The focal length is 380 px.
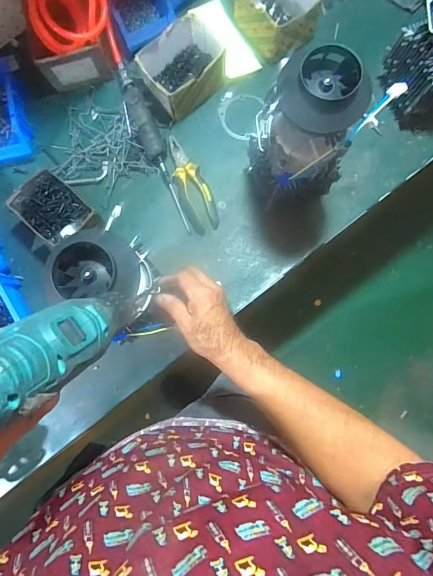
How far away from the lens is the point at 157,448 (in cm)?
37.5

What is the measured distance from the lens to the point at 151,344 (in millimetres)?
716

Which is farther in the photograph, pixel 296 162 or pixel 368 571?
pixel 296 162

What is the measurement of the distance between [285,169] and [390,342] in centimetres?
110.4

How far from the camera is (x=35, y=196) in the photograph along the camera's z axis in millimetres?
681

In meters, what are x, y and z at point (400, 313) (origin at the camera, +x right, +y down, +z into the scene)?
(0.687, 0.092, 1.437)

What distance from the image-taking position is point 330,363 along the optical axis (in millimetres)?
1418

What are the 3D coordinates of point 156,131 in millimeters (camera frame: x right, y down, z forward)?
(-122, -316, 736)

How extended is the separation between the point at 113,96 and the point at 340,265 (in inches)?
38.82

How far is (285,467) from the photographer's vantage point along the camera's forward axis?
426 mm

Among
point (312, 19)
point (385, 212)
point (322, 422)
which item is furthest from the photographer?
point (385, 212)

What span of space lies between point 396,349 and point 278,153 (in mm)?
1140

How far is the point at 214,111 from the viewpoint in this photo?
0.754 m

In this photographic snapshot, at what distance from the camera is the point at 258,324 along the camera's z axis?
142.9 cm

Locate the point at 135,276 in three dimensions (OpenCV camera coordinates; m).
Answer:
(-0.093, -0.014, 0.427)

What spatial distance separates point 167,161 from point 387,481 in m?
0.629

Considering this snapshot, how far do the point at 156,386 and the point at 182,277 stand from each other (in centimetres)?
107.3

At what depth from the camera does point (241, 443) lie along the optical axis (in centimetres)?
43.2

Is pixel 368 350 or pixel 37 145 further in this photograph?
pixel 368 350

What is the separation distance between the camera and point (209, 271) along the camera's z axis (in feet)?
2.415

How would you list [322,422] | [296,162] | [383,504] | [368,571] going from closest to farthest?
[368,571] < [383,504] < [322,422] < [296,162]

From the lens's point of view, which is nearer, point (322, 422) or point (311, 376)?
point (322, 422)

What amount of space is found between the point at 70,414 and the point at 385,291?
1171 mm
